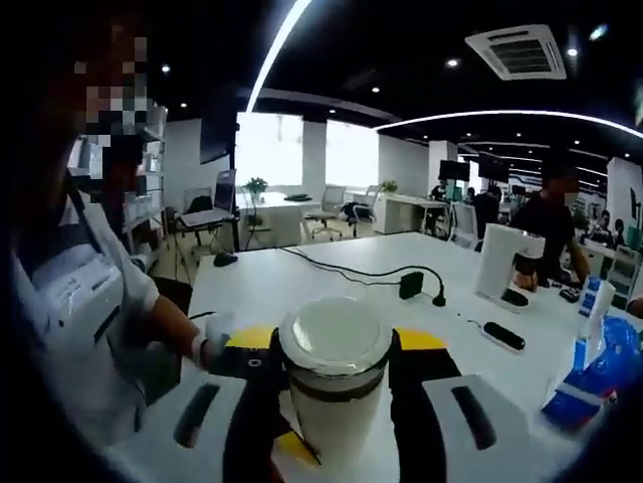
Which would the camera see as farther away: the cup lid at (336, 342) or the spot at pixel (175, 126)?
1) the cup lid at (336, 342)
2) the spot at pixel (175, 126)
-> 2) the spot at pixel (175, 126)
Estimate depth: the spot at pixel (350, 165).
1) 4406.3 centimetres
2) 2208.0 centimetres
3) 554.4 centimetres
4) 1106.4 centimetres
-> 3) 554.4 centimetres
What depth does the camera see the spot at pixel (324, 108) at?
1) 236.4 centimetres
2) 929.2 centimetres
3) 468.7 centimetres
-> 3) 468.7 centimetres
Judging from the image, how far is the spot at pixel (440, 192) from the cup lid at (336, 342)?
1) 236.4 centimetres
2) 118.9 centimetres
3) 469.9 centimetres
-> 3) 469.9 centimetres
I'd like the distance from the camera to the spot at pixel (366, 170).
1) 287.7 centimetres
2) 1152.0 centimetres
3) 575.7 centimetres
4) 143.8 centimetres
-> 3) 575.7 centimetres
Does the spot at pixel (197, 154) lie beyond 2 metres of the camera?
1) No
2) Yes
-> 2) Yes
